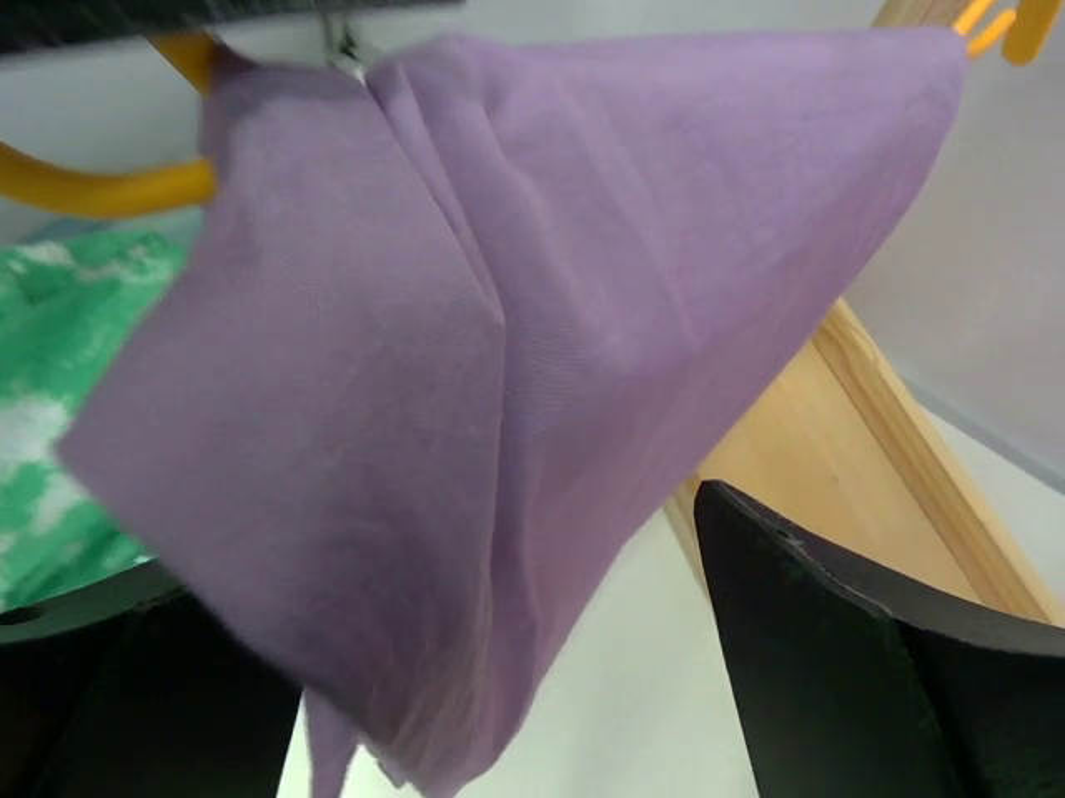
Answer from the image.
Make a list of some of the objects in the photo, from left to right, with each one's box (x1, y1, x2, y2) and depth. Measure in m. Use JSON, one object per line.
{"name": "green tie-dye cloth", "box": [0, 231, 185, 612], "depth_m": 0.445}
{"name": "yellow plastic hook", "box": [0, 33, 218, 219], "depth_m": 0.081}
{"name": "wooden frame", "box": [666, 0, 1065, 625], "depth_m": 0.581}

